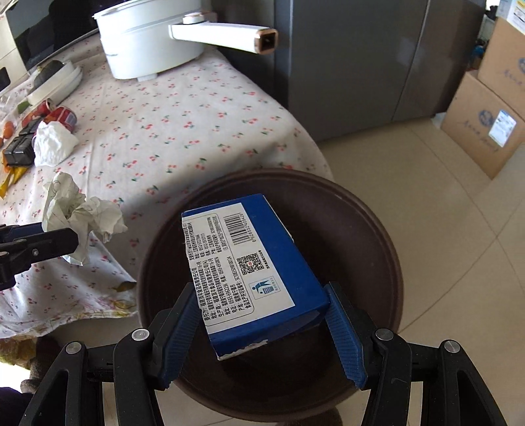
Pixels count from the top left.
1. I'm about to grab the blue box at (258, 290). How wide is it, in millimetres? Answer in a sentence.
To fit around the blue box at (258, 290), the fingers should spread 45 millimetres.
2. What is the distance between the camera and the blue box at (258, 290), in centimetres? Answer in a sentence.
The distance from the camera to the blue box at (258, 290) is 9 centimetres.
